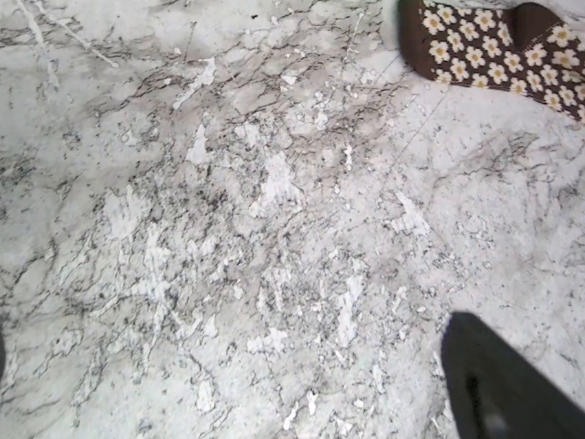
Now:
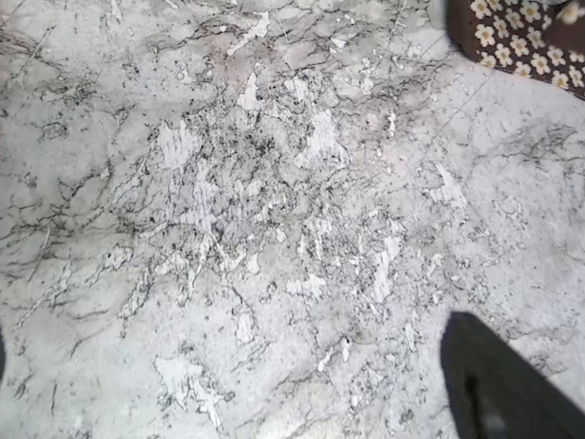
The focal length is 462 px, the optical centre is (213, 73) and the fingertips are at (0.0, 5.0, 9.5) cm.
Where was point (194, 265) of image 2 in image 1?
[148, 337]
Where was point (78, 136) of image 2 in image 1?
[18, 218]
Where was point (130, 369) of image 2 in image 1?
out of view
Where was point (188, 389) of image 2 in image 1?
out of view
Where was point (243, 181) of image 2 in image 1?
[196, 240]
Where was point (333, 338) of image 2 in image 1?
[298, 392]
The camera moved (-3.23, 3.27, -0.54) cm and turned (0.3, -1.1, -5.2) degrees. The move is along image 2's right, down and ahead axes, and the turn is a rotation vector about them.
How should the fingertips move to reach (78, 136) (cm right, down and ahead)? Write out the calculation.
In image 1: (18, 218)
Lens distortion: small, but non-square pixels can throw off triangulation
Estimated depth: about 26.1 cm
Right of the camera: about -7.7 cm
Down from the camera: about 3.3 cm
Offset = (right, down, depth) - fingertips = (-7.7, 3.3, 26.1) - (0.0, 5.0, 9.5) = (-7.7, -1.7, 16.6) cm
Between the fingers? no
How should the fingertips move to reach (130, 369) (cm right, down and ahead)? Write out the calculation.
In image 1: out of view, so can't triangulate
Estimated depth: about 23.2 cm
Right of the camera: about -4.2 cm
Down from the camera: about 13.9 cm
Offset = (right, down, depth) - fingertips = (-4.2, 13.9, 23.2) - (0.0, 5.0, 9.5) = (-4.2, 8.9, 13.7) cm
Between the fingers? no
